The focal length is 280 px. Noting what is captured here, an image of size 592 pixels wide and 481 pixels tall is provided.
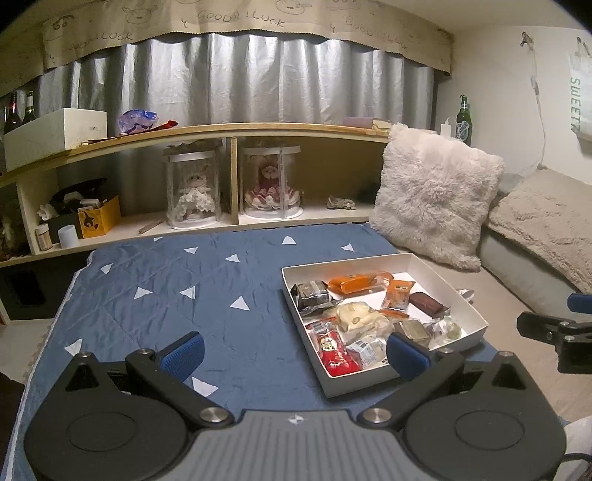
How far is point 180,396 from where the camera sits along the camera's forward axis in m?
0.07

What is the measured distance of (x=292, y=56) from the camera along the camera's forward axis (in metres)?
0.83

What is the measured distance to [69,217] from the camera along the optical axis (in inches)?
25.41

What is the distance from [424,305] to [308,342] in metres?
0.27

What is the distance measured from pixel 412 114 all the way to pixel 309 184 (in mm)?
628

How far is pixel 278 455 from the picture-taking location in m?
0.05

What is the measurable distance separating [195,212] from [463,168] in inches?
30.40

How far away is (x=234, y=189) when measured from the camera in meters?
0.72

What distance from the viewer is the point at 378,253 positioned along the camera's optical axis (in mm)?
691

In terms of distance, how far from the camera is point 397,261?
2.027ft

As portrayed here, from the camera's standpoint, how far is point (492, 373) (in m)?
0.07

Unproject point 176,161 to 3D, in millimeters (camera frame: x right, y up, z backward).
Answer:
(-321, 295, -659)

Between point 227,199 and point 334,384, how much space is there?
0.68m

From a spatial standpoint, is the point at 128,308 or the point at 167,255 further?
the point at 167,255

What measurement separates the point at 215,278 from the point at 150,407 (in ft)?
1.71

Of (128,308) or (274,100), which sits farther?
(274,100)

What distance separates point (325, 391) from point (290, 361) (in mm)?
81

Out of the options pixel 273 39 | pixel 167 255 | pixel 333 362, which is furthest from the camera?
pixel 273 39

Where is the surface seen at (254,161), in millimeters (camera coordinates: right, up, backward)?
(-125, 335, -802)

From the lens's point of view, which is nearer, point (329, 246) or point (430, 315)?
point (430, 315)

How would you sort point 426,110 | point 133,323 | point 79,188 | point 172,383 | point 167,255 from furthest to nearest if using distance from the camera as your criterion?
1. point 426,110
2. point 79,188
3. point 167,255
4. point 133,323
5. point 172,383

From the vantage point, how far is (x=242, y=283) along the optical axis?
0.56 m

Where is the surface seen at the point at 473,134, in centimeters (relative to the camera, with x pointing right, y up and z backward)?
(82.3, 62.7, -96.2)
